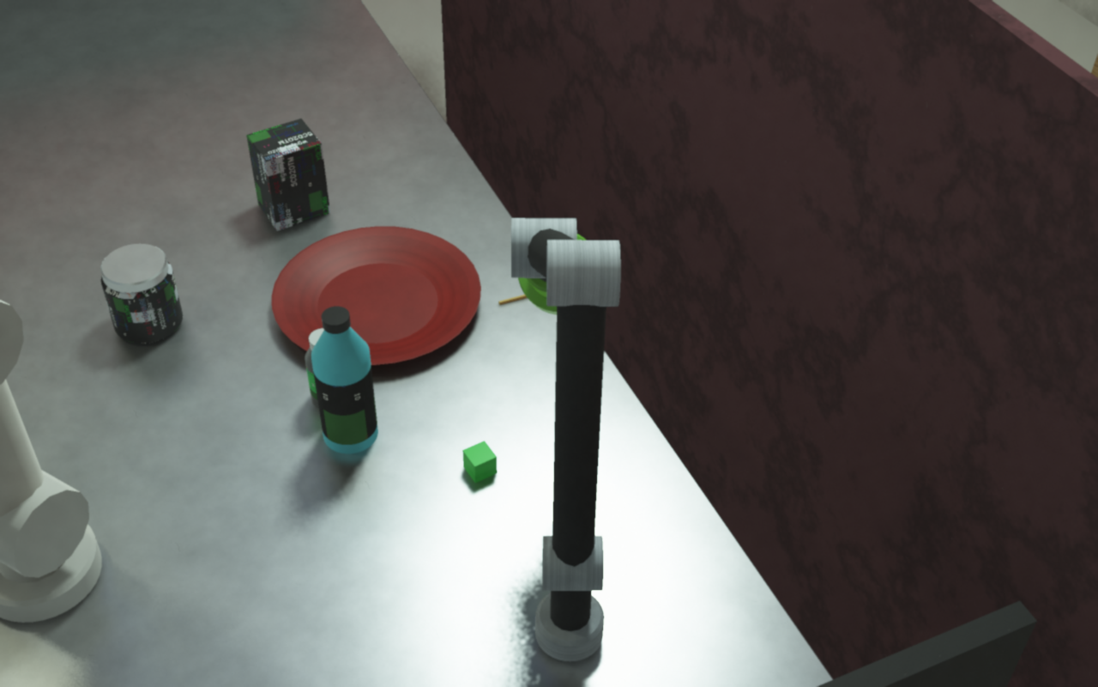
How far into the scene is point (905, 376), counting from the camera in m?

1.49 m.

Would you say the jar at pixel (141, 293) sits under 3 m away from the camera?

Yep.

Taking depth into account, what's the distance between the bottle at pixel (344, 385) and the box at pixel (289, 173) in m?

0.43 m.

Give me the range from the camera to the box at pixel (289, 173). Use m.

1.76 m.

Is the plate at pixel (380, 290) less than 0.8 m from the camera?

Nope.

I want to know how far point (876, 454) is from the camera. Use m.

1.60 m.

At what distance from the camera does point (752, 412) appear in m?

1.88 m.

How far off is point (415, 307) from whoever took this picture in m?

1.69 m.

